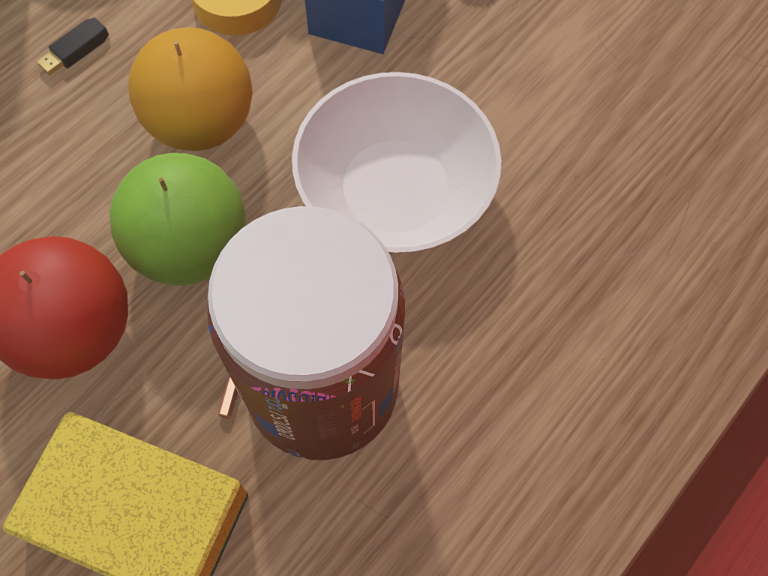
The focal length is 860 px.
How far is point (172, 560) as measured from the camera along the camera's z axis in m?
0.41

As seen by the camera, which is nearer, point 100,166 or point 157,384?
point 157,384

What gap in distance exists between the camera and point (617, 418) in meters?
0.48

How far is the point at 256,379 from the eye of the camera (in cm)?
35.6

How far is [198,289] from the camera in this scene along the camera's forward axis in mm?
508

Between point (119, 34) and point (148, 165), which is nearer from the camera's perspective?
point (148, 165)

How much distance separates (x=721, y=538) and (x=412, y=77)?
1.044ft

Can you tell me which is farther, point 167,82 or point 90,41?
point 90,41

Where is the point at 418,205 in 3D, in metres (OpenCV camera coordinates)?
(0.021, -0.051, 0.528)

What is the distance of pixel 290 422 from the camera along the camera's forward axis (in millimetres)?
392

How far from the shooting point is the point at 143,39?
580mm

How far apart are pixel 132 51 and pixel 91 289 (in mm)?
210

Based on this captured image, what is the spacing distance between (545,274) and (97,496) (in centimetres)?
27.9

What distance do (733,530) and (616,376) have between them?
0.330 feet

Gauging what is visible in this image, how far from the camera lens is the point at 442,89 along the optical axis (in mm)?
525

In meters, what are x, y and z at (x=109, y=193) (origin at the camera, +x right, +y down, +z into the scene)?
(-0.171, -0.059, 0.533)

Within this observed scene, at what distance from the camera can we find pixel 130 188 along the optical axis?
461 millimetres
